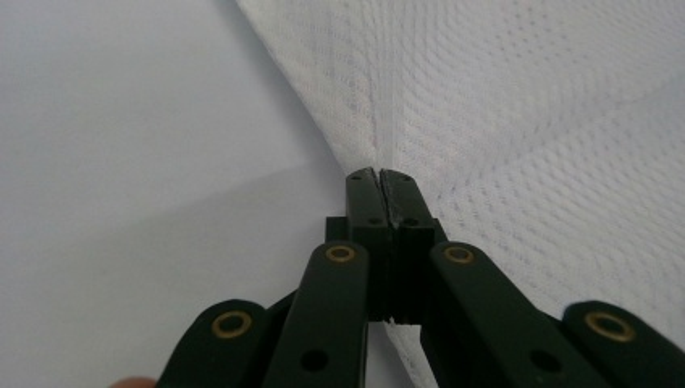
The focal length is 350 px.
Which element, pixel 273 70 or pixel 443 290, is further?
pixel 273 70

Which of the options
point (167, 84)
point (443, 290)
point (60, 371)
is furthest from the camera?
point (167, 84)

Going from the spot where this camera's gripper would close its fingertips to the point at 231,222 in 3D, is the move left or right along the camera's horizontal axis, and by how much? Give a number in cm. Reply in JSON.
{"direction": "left", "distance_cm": 4.7}

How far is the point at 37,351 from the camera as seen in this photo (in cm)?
9.6

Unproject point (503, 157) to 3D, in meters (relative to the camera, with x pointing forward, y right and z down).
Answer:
(0.152, 0.071, -0.016)

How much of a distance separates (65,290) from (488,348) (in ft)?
0.378

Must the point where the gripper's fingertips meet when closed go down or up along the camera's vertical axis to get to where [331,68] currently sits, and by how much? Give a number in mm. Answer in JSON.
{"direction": "up", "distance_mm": 55}

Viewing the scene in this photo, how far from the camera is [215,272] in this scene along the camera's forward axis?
0.110 m

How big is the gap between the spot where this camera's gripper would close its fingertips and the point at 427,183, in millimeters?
31

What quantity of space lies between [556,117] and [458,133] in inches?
2.17

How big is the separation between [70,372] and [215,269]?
1.80 inches

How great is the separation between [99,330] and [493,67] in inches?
7.34

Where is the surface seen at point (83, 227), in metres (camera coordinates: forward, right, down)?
(0.108, -0.081, 0.011)

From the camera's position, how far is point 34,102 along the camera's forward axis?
0.118m

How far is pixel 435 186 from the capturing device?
0.134m

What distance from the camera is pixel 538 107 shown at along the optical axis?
0.530 feet

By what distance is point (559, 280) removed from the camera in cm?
13.0

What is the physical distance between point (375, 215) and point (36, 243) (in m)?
0.103

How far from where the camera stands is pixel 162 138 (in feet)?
0.397

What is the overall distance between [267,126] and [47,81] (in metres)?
0.077

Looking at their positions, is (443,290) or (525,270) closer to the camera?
(443,290)

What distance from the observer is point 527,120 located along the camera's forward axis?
0.521ft

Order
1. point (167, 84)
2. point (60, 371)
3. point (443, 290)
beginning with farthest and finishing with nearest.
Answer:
point (167, 84), point (60, 371), point (443, 290)

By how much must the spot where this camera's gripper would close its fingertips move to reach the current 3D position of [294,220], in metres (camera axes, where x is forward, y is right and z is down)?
(0.009, -0.027, 0.003)

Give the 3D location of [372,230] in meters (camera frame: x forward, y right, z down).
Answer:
(0.081, 0.007, 0.009)

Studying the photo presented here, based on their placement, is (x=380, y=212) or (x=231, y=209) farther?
(x=231, y=209)

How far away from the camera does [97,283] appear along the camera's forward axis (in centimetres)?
10.4
